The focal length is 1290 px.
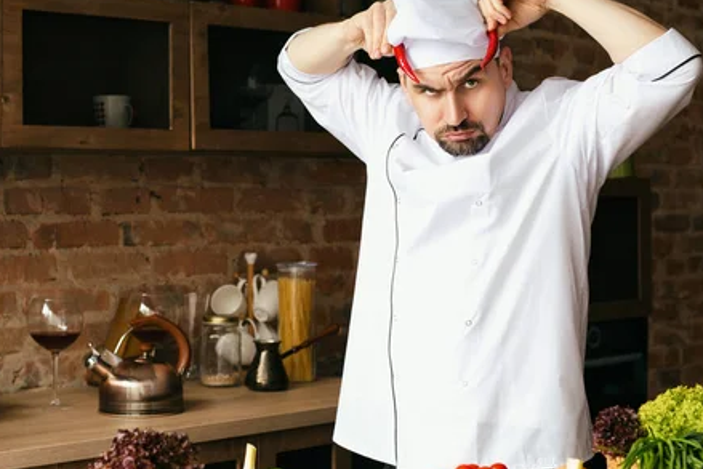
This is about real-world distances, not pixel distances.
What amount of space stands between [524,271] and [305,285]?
131cm

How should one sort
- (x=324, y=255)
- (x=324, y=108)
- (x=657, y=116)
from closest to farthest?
(x=657, y=116), (x=324, y=108), (x=324, y=255)

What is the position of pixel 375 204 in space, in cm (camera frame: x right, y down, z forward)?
(5, -7, 283)

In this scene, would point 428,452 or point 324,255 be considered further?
point 324,255

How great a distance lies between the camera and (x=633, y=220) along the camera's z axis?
14.9 feet

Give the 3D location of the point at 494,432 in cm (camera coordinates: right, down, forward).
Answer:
(29, 40, 261)

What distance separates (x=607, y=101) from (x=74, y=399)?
1.71 metres

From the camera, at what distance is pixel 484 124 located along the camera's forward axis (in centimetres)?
263

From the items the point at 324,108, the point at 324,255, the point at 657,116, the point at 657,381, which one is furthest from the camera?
the point at 657,381

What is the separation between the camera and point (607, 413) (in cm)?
204

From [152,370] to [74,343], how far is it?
0.52m

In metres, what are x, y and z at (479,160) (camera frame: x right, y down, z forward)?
(0.26, -0.15, 2.65)

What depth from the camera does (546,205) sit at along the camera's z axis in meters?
2.66

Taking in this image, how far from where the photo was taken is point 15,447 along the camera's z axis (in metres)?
2.86

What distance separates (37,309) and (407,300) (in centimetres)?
131

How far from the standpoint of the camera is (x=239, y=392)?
3630mm

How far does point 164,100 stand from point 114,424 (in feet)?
2.97

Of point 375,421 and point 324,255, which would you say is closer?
point 375,421

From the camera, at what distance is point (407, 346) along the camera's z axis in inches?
106

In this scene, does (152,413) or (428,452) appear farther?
(152,413)

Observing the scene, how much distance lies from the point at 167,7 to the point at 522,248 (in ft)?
4.40

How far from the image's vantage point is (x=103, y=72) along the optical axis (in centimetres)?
338

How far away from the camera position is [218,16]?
3586 mm
